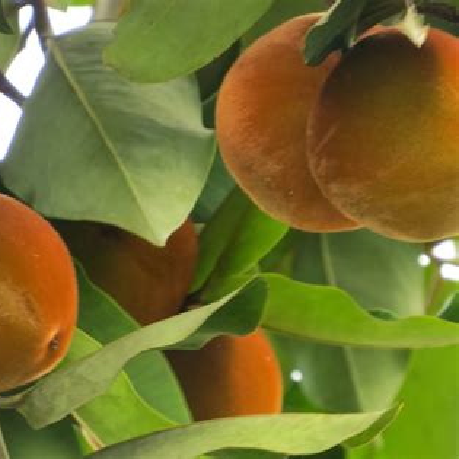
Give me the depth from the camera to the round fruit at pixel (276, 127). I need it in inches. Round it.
approx. 36 in
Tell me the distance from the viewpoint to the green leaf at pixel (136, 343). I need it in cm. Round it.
approx. 87 cm
